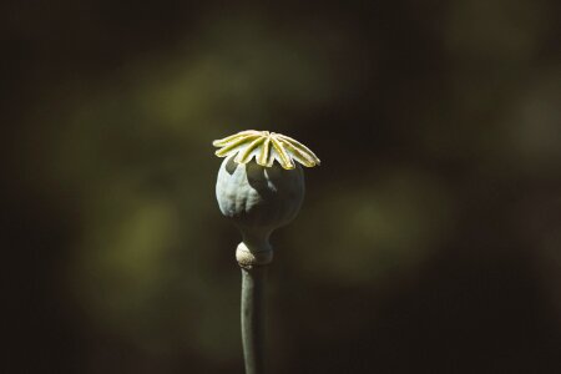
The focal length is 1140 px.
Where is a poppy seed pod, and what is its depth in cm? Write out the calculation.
Pixel: (261, 187)
Endpoints: (249, 267), (267, 131)
Size in pixels = sqrt((267 - 249)**2 + (267 - 131)**2) = 137 px
Real size ~ 4.9 cm
Distance from the camera = focal length * real size / size in pixels = 1140 * 4.9 / 137 = 40.8 cm
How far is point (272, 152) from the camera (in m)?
0.406
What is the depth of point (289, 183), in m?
0.407
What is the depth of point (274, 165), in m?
0.411
